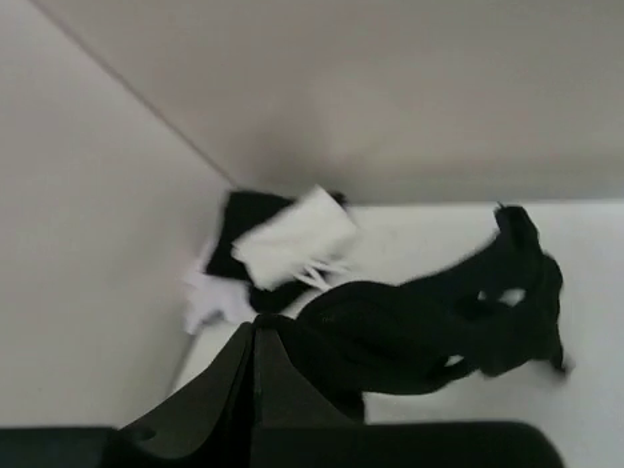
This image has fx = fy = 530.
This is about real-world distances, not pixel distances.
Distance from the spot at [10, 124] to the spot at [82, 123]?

105 mm

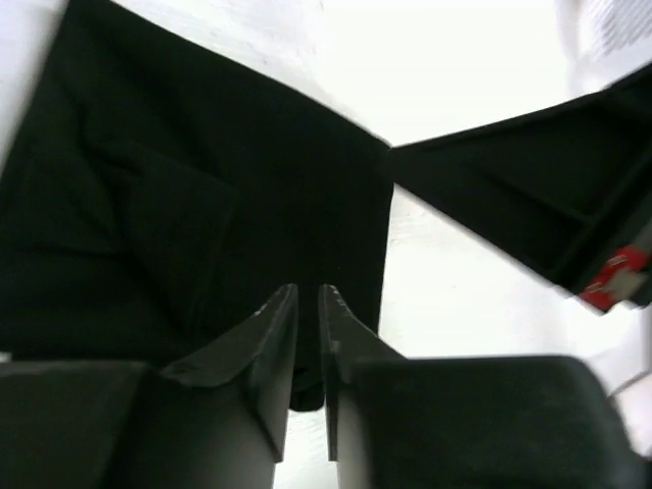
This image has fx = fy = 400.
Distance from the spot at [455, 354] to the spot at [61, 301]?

288 mm

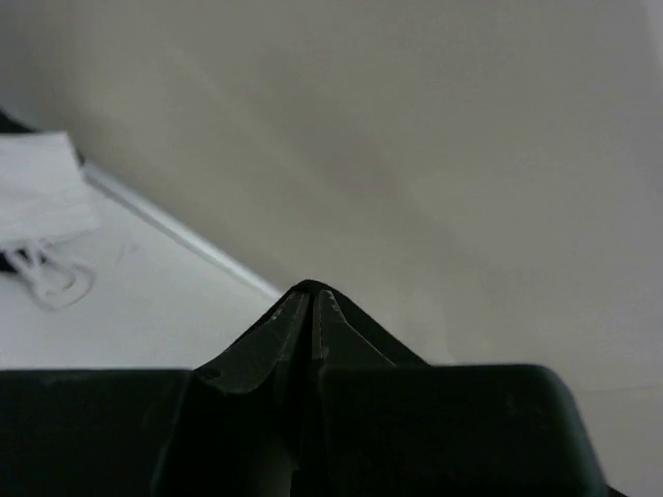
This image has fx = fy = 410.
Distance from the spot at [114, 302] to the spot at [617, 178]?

549 mm

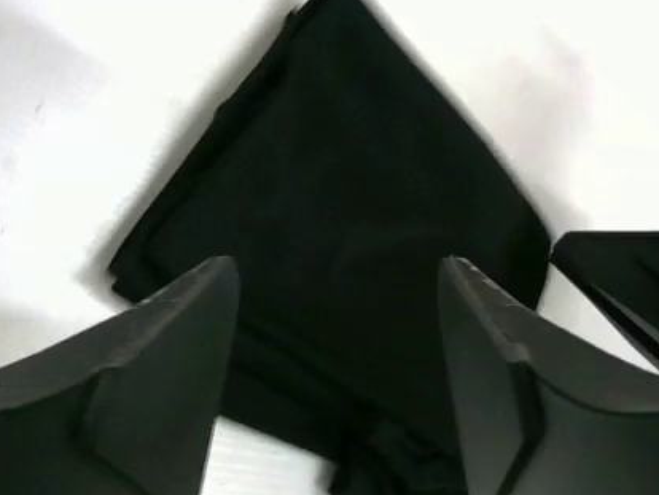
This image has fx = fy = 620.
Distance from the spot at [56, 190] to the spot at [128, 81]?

47 mm

